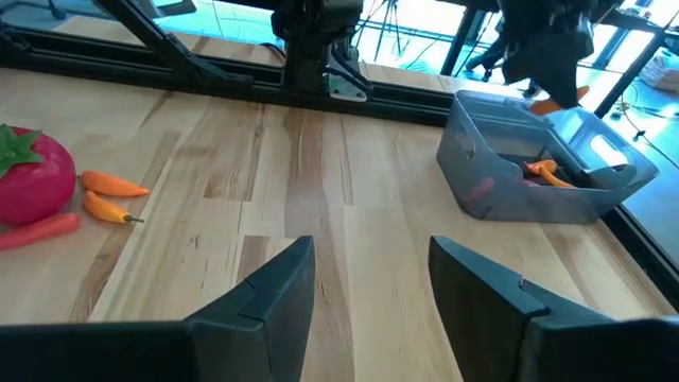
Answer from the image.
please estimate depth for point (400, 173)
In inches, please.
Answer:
From the lens, point (400, 173) is about 15.7 in away.
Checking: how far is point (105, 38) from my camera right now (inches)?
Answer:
From the lens, point (105, 38) is about 19.1 in away.
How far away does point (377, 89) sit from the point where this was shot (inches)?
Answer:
From the look of it, point (377, 89) is 19.7 in from the camera.
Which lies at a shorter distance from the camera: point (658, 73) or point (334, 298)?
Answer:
For point (658, 73) versus point (334, 298), closer to the camera is point (334, 298).
